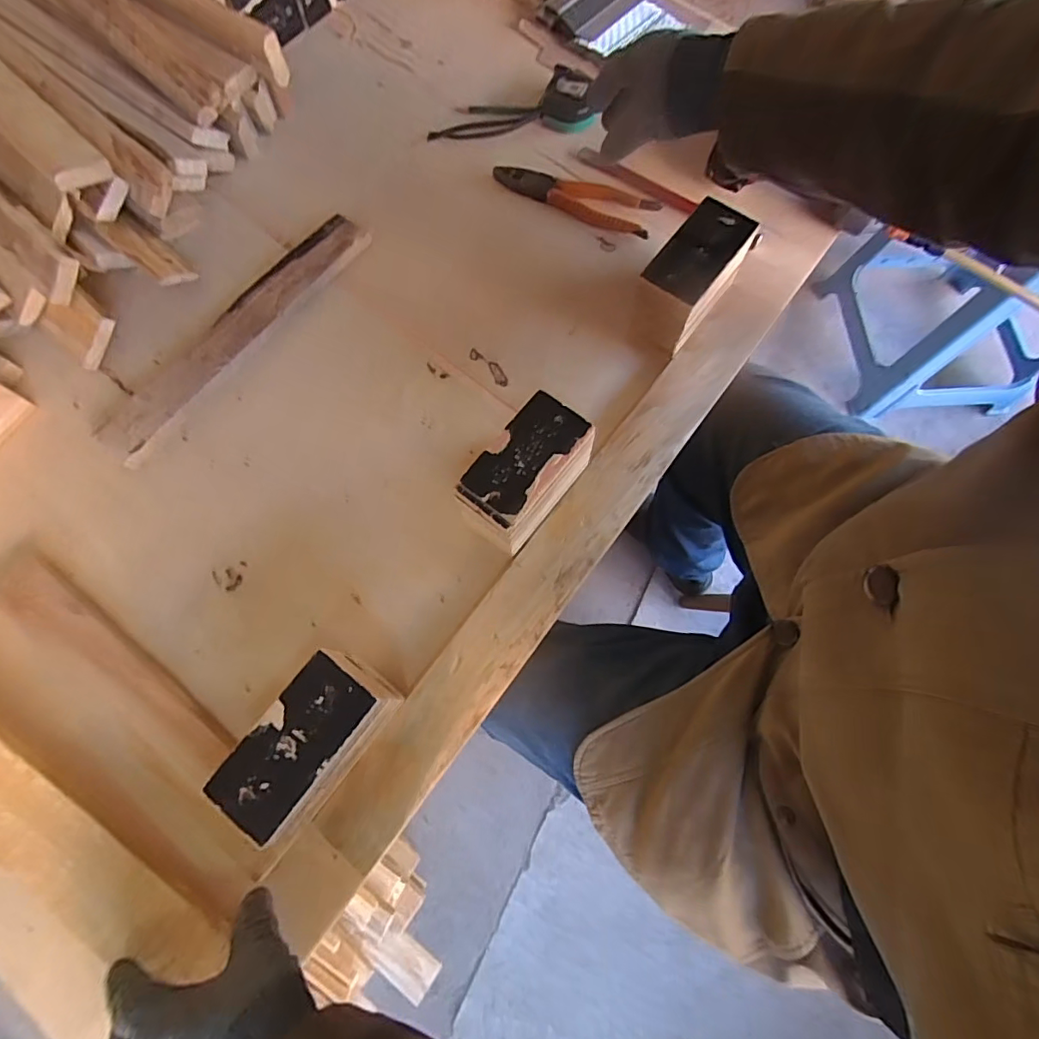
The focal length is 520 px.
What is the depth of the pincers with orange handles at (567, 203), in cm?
59.2
